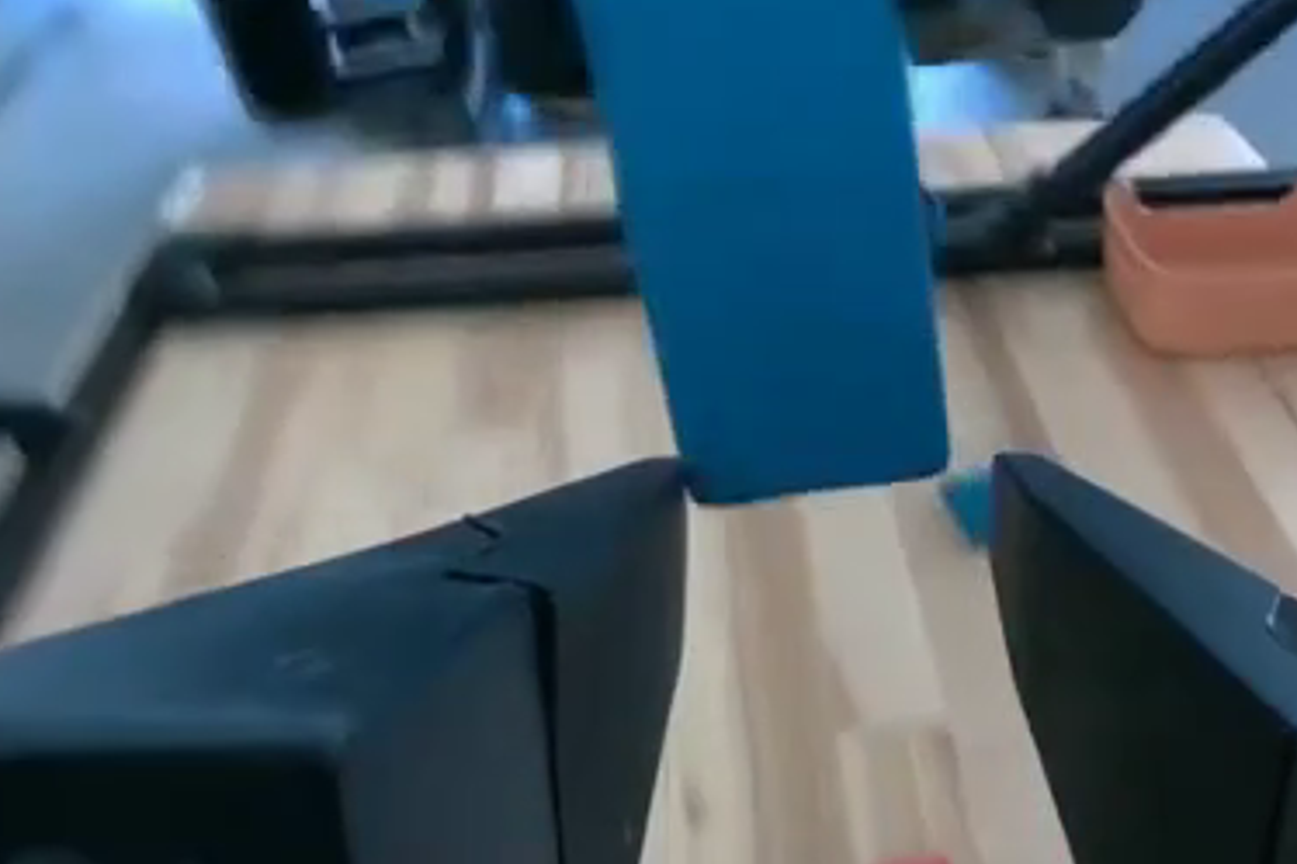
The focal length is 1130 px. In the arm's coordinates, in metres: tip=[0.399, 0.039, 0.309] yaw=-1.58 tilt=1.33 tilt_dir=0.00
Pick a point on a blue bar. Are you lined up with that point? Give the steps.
Blue bar: pixel (761, 95)
Spot straight below the gripper: (839, 508)
Error right in the picture: about -0.007 m
Error up in the picture: about 0.005 m
Picture right, in the arm's axes = (cos(yaw), sin(yaw)) = (cos(-1.58), sin(-1.58)) = (-0.009, -1.000)
Picture up, in the arm's axes = (-sin(yaw), cos(yaw)) = (1.000, -0.009)
Move = error right * picture right + error up * picture up = -0.007 * (-0.009, -1.000) + 0.005 * (1.000, -0.009) = (0.005, 0.007) m
Goal = tip + move = (0.399, 0.039) + (0.005, 0.007) = (0.404, 0.046) m
Distance to move = sqrt(0.005^2 + 0.007^2) = 0.009 m
Lined up (within 0.02 m)? 0.009 < 0.02, so yes
